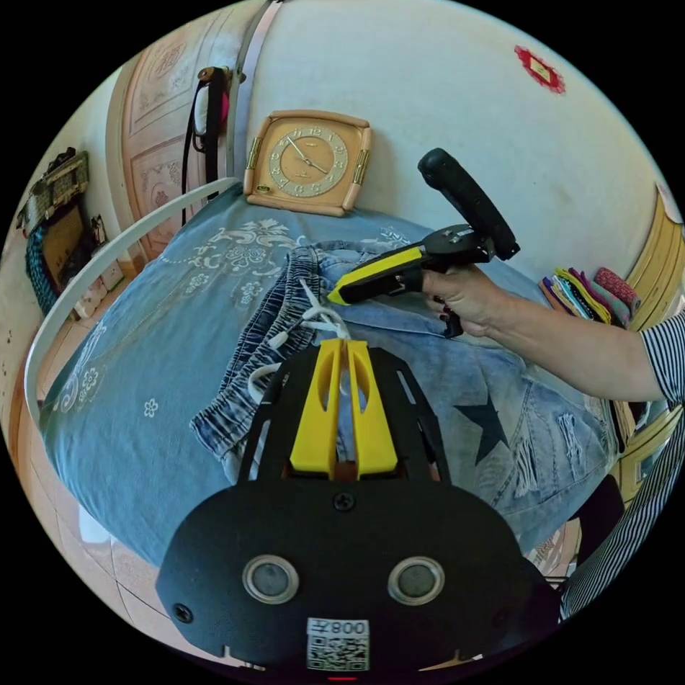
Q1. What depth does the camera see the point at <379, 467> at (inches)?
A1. 2.3 inches.

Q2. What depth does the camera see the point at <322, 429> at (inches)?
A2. 2.8 inches.

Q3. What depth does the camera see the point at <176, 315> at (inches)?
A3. 9.7 inches.

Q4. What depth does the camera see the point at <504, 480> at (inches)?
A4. 6.8 inches.

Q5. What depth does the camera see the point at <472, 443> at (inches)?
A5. 8.1 inches.

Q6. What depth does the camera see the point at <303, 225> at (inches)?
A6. 18.7 inches.

